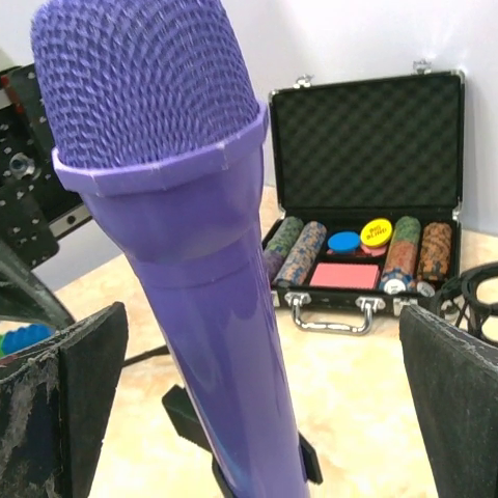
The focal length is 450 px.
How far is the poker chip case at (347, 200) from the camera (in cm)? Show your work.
Physical size ~ 30.0 cm
Endpoints: (278, 199), (461, 204)
Apparent size = sqrt((461 - 278)**2 + (204 - 199)**2) = 183 px
Distance = focal length * physical size / apparent size = 450 * 30.0 / 183 = 73.8 cm
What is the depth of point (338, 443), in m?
0.435
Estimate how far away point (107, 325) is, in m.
0.130
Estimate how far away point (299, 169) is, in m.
0.765
